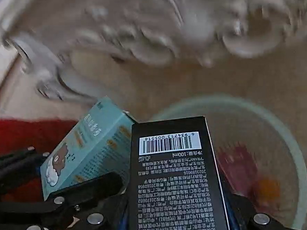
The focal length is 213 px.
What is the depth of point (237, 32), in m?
0.199
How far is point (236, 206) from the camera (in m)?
0.085
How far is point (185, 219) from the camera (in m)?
0.077
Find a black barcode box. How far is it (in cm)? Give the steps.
Location: (175, 185)
Endpoints: (128, 195), (221, 185)
Apparent size = sqrt((221 - 128)^2 + (195 - 185)^2) = 94 px
Actual size: about 4.1 cm
Depth = focal length * actual size / apparent size = 213 * 4.1 / 94 = 9.3 cm
